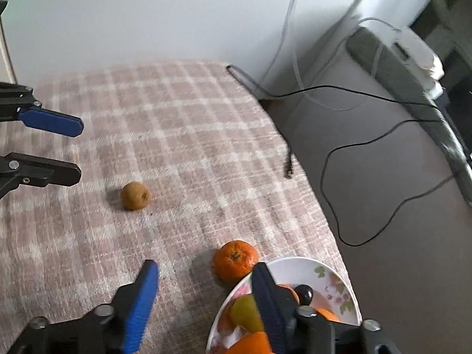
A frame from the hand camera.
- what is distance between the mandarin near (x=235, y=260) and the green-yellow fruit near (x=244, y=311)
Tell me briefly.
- Looks like 4.5 cm.
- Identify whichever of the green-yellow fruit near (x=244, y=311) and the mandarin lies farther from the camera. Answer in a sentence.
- I think the mandarin.
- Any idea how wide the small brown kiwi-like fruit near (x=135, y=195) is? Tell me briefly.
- 2.9 cm, roughly.
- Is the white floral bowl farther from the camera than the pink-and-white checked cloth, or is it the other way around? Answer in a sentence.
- The pink-and-white checked cloth is farther.
